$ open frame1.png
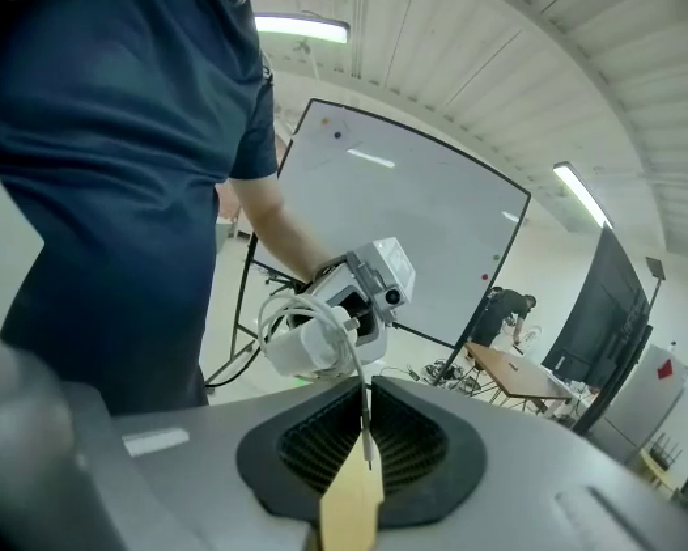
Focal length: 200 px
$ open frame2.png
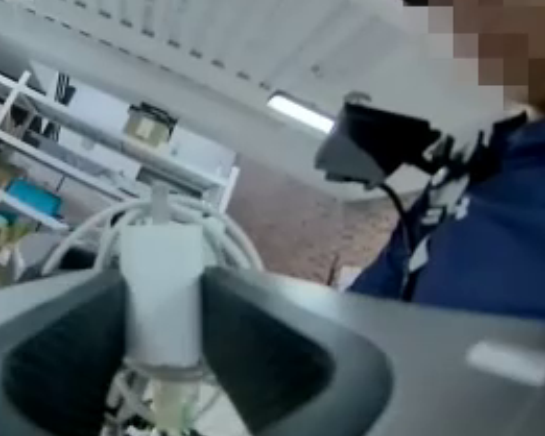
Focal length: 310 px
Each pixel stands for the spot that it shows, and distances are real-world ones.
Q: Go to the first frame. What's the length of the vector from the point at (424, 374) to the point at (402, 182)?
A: 1.933 m
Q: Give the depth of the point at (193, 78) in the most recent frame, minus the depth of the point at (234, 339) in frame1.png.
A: 1.403 m
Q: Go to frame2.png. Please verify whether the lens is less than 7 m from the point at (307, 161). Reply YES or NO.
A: YES
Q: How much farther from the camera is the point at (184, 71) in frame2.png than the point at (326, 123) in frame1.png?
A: 1.744 m
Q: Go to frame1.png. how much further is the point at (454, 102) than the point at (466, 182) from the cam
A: 0.795 m
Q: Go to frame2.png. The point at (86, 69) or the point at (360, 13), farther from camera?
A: The point at (86, 69)
